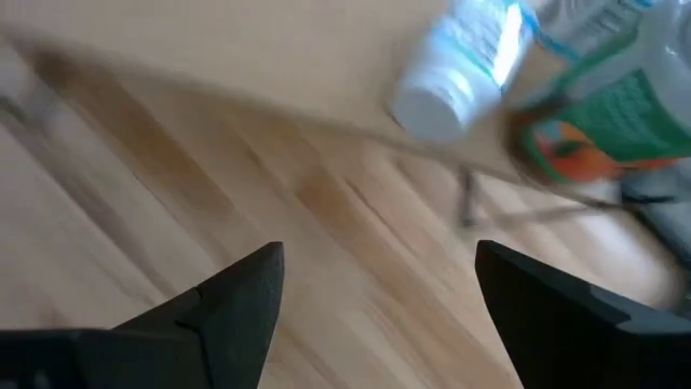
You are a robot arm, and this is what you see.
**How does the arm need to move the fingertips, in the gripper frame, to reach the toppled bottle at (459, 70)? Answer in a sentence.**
You'd move 0.039m right, 0.053m up and 0.079m forward.

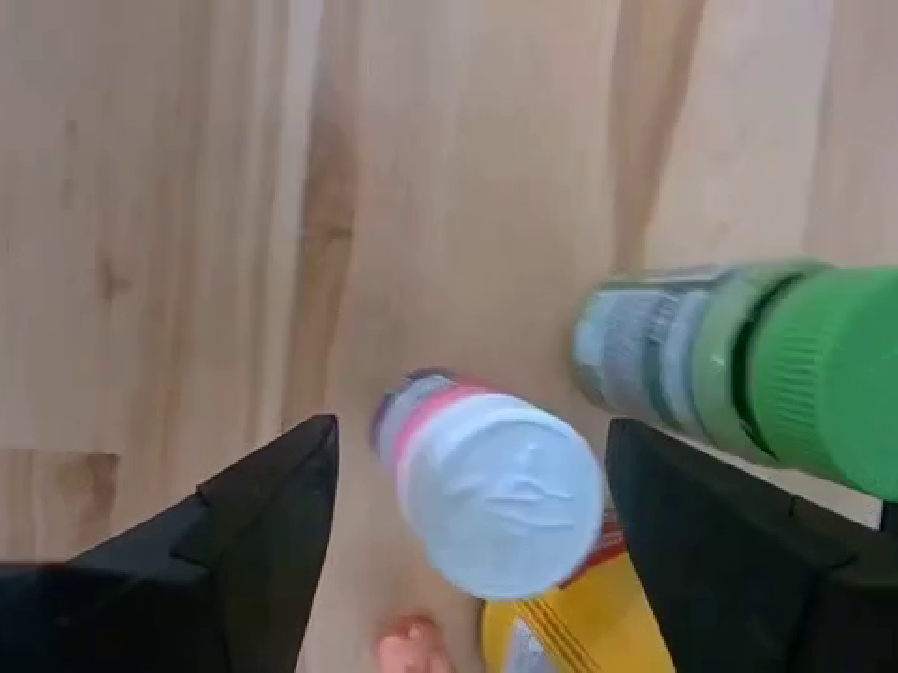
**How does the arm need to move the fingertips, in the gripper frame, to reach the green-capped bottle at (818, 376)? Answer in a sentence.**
You'd move 0.060m right, 0.012m up and 0.004m forward.

